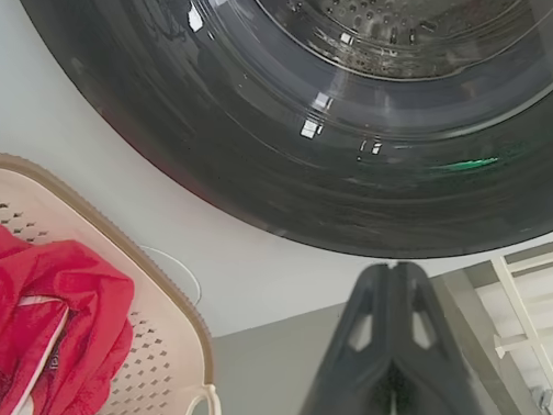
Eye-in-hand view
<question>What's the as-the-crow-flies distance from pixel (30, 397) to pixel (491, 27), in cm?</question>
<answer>About 42.6 cm</answer>
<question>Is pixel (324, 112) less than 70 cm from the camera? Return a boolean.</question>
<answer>True</answer>
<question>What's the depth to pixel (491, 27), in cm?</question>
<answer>About 36.3 cm</answer>
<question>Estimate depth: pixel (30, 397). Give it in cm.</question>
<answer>About 42.4 cm</answer>
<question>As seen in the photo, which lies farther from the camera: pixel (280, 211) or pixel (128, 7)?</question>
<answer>Pixel (280, 211)</answer>
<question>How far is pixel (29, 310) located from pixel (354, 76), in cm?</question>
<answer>About 30.8 cm</answer>
